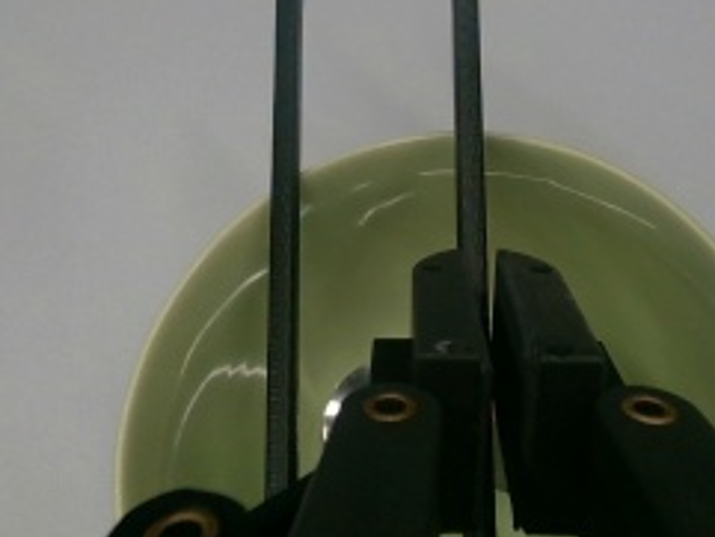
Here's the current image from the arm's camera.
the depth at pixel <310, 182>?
14.8 centimetres from the camera.
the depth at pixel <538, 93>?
23.5 centimetres from the camera.
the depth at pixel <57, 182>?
26.0 centimetres from the camera.
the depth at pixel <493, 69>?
24.5 centimetres from the camera.
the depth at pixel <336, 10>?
27.8 centimetres from the camera.
